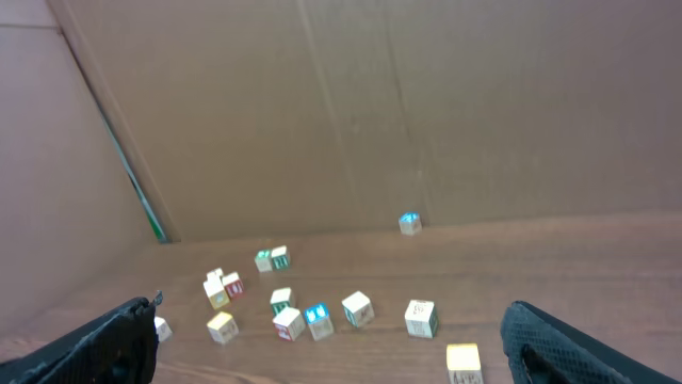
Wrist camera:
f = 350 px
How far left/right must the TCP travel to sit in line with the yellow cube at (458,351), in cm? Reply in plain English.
Estimate: 12.3 centimetres right.
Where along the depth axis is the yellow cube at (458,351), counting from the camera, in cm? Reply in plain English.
Depth: 35.4 centimetres.
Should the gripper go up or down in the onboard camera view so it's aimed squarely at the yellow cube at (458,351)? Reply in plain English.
Down, in its own frame.
